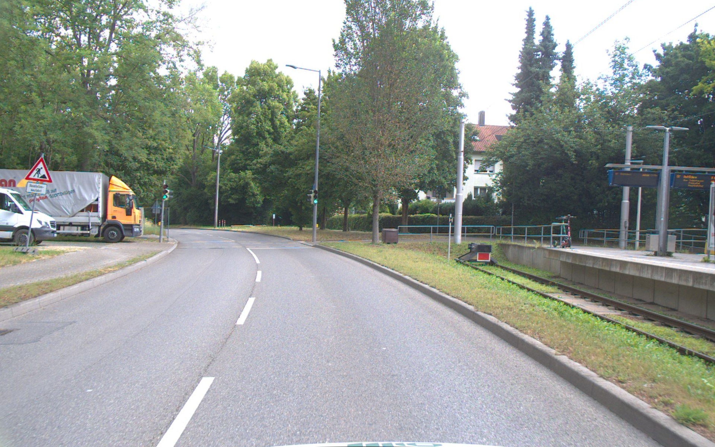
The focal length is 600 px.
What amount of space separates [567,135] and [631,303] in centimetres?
2270

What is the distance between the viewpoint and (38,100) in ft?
97.4

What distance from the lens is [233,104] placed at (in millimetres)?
78104

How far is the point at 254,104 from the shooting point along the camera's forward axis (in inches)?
3019

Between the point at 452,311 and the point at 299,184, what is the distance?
35232 mm

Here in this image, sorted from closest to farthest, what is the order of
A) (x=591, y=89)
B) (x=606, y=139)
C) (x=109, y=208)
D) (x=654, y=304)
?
1. (x=654, y=304)
2. (x=109, y=208)
3. (x=606, y=139)
4. (x=591, y=89)

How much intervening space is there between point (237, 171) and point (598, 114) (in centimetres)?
5126

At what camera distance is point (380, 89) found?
29.5m

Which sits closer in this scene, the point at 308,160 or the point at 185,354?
the point at 185,354

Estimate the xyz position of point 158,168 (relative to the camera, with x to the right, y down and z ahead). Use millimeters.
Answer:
(-16001, -3802, 46876)

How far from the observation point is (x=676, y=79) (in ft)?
132

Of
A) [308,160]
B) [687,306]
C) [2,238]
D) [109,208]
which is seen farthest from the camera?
[308,160]

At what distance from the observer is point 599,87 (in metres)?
40.8

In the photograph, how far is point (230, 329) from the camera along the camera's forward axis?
27.9 feet

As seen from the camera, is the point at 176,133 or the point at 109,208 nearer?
the point at 109,208

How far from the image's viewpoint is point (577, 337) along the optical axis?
22.8ft

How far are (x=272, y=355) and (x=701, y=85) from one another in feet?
131

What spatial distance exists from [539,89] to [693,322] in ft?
110

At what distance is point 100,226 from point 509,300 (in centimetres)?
2749

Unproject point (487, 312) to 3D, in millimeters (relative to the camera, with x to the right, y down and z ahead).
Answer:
(1889, 1338, 9131)

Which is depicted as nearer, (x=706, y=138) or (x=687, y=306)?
(x=687, y=306)

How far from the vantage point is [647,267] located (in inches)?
605

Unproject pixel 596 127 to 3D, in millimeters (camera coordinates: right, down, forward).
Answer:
(14393, -5430, 37069)
